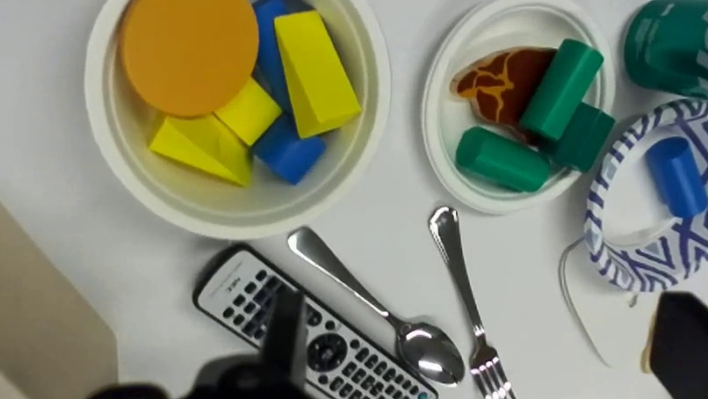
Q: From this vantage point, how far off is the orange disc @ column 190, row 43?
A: 0.32 m.
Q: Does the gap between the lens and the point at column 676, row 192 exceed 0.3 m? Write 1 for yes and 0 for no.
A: 1
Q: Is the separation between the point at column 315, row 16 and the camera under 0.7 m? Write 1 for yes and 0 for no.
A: 1
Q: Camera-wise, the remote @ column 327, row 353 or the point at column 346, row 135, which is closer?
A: The point at column 346, row 135.
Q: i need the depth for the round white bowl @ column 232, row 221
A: 0.35 m.
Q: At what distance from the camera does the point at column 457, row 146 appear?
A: 0.45 m.
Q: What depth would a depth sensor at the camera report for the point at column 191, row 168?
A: 0.37 m.
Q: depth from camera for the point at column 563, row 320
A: 0.53 m.
